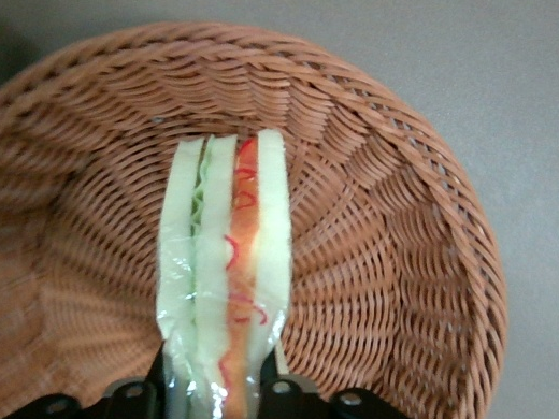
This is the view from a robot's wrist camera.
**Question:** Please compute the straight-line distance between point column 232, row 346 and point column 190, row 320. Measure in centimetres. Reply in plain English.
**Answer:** distance from point column 232, row 346 to point column 190, row 320 is roughly 1.6 centimetres

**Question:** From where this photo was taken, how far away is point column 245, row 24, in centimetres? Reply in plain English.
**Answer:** The depth of point column 245, row 24 is 22.1 centimetres.

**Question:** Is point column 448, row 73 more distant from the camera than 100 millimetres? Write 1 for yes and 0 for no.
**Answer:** 1

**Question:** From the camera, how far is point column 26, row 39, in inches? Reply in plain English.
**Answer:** The camera is separated from point column 26, row 39 by 9.0 inches.

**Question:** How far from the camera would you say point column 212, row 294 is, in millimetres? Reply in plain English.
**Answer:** From the viewpoint of this photo, point column 212, row 294 is 134 millimetres away.

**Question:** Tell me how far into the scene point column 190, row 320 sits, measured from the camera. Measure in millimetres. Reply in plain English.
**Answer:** Point column 190, row 320 sits 133 millimetres from the camera.

